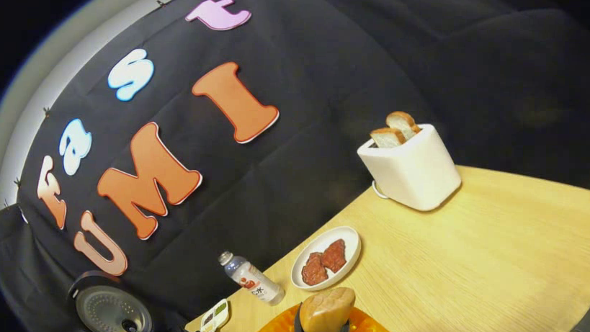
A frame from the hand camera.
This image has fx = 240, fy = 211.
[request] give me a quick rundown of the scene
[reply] A light wood table holds a white toaster with bread slices in it, a white dish with reddish-brown pieces of food, a small bottle, and a bread-like item over something orange at the bottom edge. Behind it hangs a black cloth with colorful cutout letters, and there's a dark round object at the lower left.
[request] Distance from camera to the spot near column 324, row 312: does it exceed 200 mm? Return a boolean.
[reply] False
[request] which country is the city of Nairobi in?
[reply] Kenya
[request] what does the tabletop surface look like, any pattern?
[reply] It has a light yellowish-tan wood grain.
[request] How much distance separates the camera from the small bottle near column 250, row 278?
[reply] 466 mm
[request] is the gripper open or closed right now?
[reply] I can't tell, because the gripper's jaws aren't clearly visible in this view.
[request] What is the depth value of the white toaster near column 413, row 168?
[reply] 381 mm
[request] I'd like to know the distance between the condiment dish near column 215, row 317 and the surface at column 434, row 150.
[reply] 808 mm
